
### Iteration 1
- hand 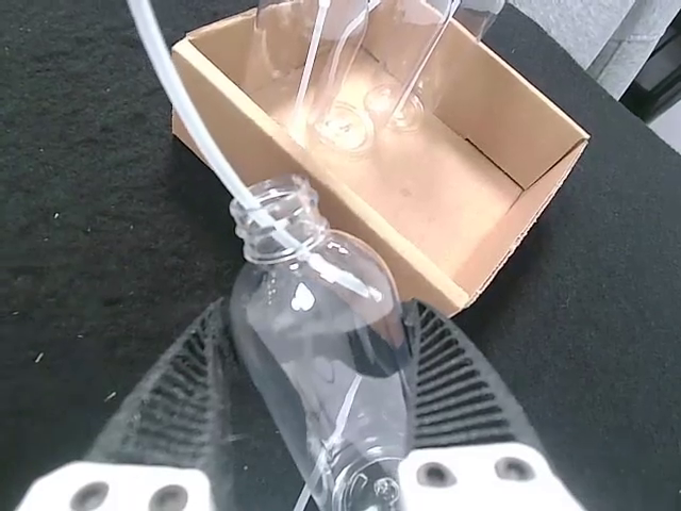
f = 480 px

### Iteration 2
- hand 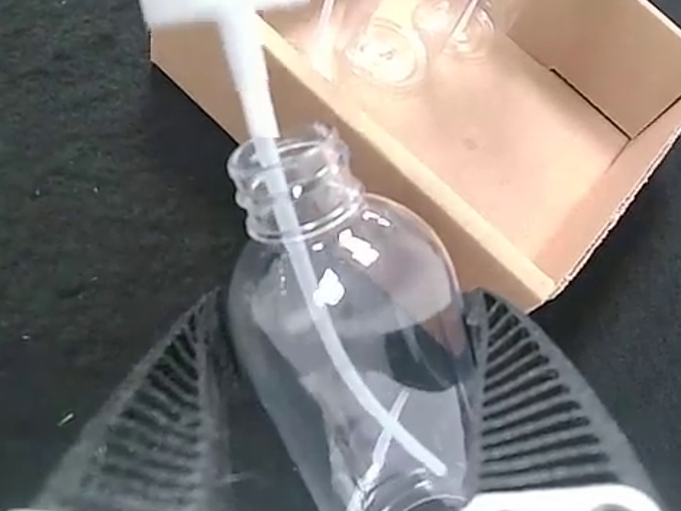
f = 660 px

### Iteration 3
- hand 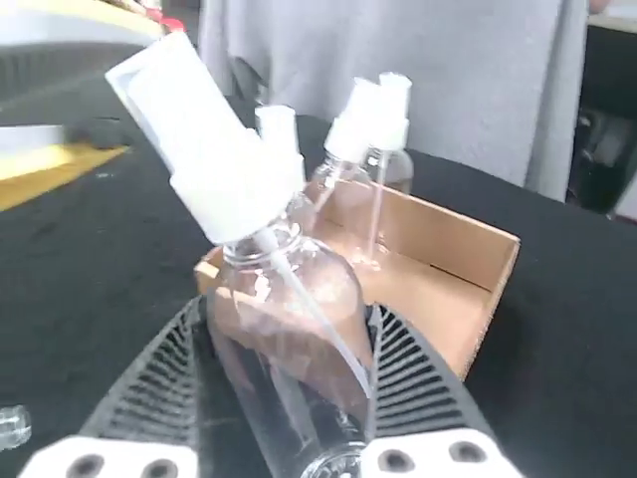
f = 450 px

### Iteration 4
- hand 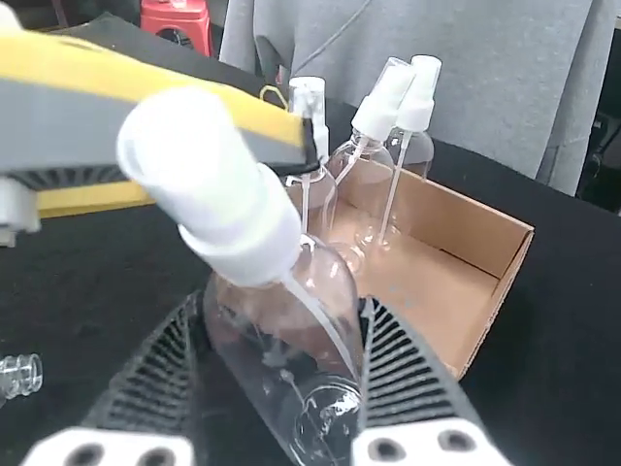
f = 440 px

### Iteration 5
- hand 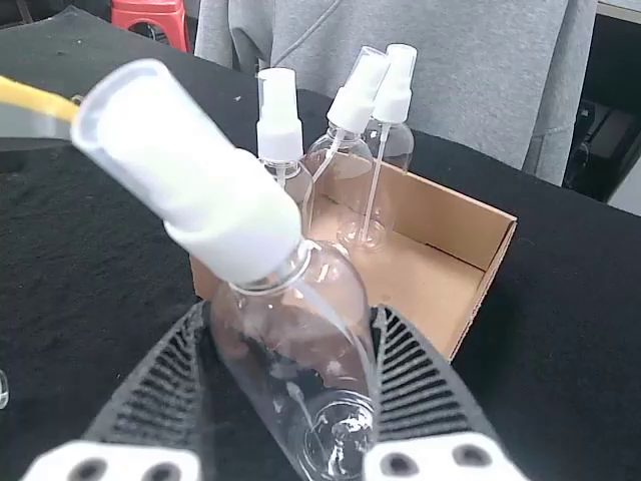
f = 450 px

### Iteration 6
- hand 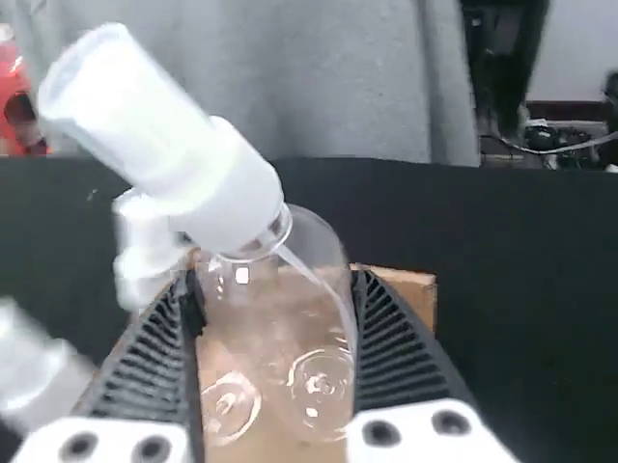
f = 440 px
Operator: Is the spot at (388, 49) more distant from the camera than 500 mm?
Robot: no
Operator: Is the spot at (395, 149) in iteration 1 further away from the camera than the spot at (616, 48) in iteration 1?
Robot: no
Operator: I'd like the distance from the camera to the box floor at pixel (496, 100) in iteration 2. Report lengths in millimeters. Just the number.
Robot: 274
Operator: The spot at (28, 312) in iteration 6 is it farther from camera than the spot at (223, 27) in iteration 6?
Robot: no
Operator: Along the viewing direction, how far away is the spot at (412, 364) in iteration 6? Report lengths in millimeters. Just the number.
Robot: 97
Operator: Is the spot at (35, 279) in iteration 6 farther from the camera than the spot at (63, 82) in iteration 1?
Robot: yes
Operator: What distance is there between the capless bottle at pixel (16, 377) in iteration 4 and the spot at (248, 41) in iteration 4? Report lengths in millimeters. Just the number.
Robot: 570
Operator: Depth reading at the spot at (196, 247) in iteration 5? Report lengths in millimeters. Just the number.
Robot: 90
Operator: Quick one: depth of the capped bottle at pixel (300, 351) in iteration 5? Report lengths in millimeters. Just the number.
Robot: 113
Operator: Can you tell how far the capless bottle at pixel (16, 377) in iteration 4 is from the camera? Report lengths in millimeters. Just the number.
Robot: 237
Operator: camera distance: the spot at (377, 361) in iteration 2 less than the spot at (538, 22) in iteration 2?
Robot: yes
